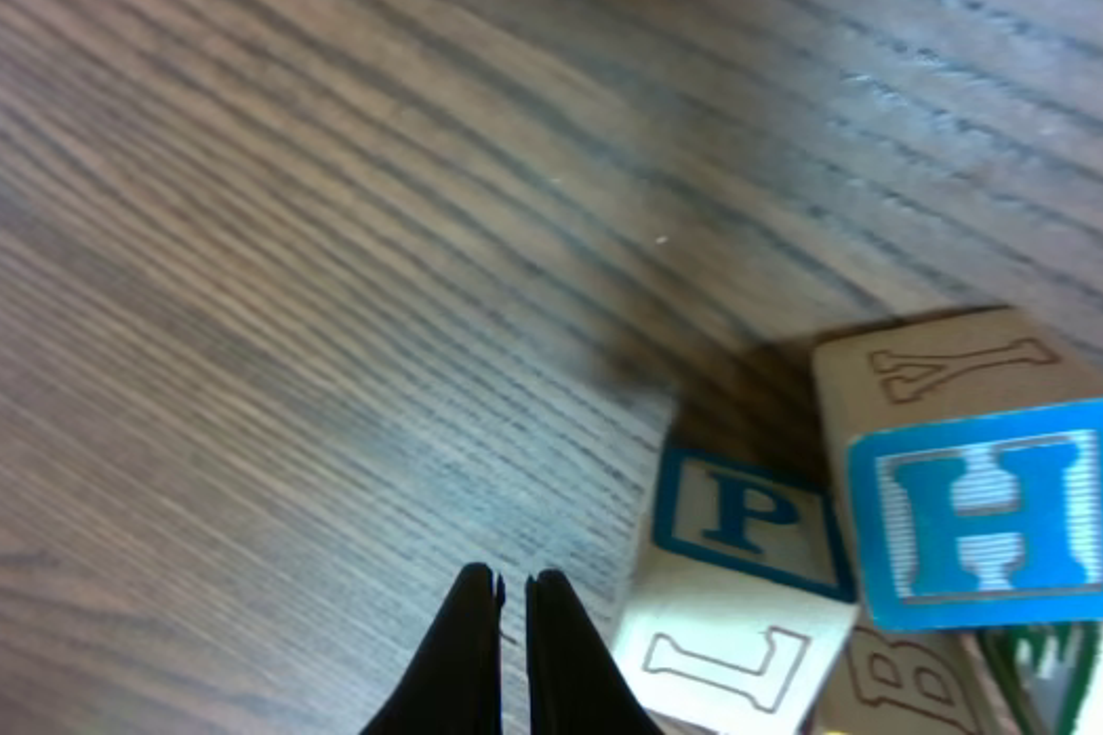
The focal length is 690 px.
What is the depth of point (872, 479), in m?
0.083
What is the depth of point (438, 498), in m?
0.138
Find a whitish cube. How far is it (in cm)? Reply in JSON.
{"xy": [737, 588], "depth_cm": 9.3}
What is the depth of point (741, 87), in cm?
9.8
